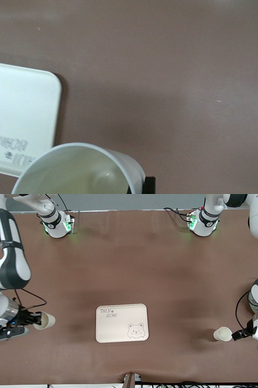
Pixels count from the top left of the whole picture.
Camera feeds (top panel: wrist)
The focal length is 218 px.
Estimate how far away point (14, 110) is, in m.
0.44
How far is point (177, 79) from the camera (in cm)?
40.5
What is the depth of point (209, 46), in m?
0.40
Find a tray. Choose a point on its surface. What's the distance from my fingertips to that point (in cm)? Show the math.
Where the fingertips would meet: pixel (142, 188), depth: about 16.4 cm
Tray: pixel (13, 125), depth: about 44.2 cm
Ahead = object depth - fingertip depth = 44.2 - 16.4 = 27.8 cm
Right of the fingertips: about -28.4 cm
Down from the fingertips: about -2.5 cm
Distance = sqrt(ahead^2 + right^2 + down^2) = sqrt(27.8^2 + (-28.4)^2 + (-2.5)^2) = 39.8 cm
